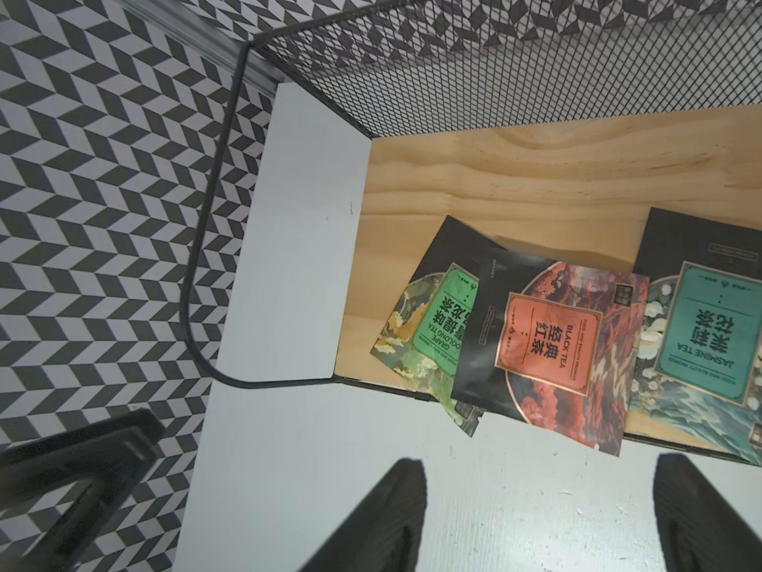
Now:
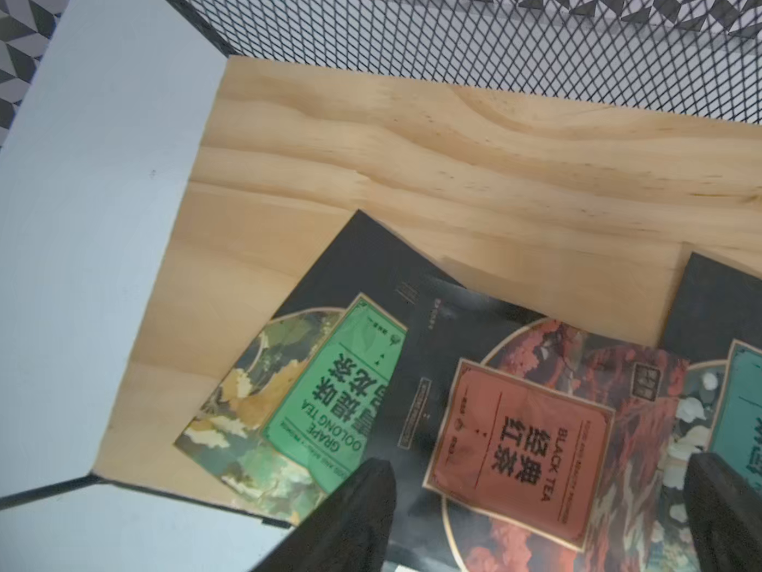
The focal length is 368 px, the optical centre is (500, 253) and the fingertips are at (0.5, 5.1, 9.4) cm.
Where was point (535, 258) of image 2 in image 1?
[552, 227]
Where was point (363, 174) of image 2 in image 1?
[449, 193]
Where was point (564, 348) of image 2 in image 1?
[570, 279]
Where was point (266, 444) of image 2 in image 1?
[413, 348]
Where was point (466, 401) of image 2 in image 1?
[514, 316]
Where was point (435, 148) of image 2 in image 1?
[487, 170]
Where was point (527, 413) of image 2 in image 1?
[548, 318]
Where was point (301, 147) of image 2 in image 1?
[414, 184]
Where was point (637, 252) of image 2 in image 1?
[617, 213]
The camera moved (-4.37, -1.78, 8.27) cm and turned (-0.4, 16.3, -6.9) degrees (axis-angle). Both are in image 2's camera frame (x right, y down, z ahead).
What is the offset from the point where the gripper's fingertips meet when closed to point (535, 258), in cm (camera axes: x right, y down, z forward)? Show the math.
In image 1: (552, 227)
Lens distortion: small
Corrected for the turn = (552, 227) rotated by (0.4, -16.3, 6.9) degrees = (450, 225)
Parallax in x = 450 - 535 = -85 px
Pixels from centre = 450 - 500 = -50 px
Depth = (focal length · move right - pixels from centre · move ahead) / parallax = (368 · (-4.37) - (-50) · 8.27) / (-85) = (-1608.16 - (-413.5)) / (-85) = -1194.66 / (-85) = 14.1 cm
Right of the camera = (x - centre x) · depth / focal length = (535 - 500) · 14.1 / 368 = 1.3 cm
Down from the camera = (y - centre y) · depth / focal length = (258 - 253) · 14.1 / 368 = 0.2 cm
Offset = (right, down, depth) - fingertips = (1.3, 0.2, 14.1) - (0.5, 5.1, 9.4) = (0.8, -4.9, 4.7) cm
Between the fingers? no
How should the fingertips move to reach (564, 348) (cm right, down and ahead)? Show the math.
In image 1: (570, 279)
Lens distortion: small
Corrected for the turn = (570, 279) rotated by (0.4, -16.3, 6.9) degrees = (461, 278)
Parallax in x = 461 - 564 = -103 px
Pixels from centre = 461 - 500 = -39 px
Depth = (focal length · move right - pixels from centre · move ahead) / parallax = (368 · (-4.37) - (-39) · 8.27) / (-103) = (-1608.16 - (-322.53)) / (-103) = -1285.63 / (-103) = 12.5 cm
Right of the camera ≈ 2.2 cm
Down from the camera ≈ 3.0 cm
Offset = (right, down, depth) - fingertips = (2.2, 3.0, 12.5) - (0.5, 5.1, 9.4) = (1.7, -2.1, 3.1) cm
Between the fingers? no
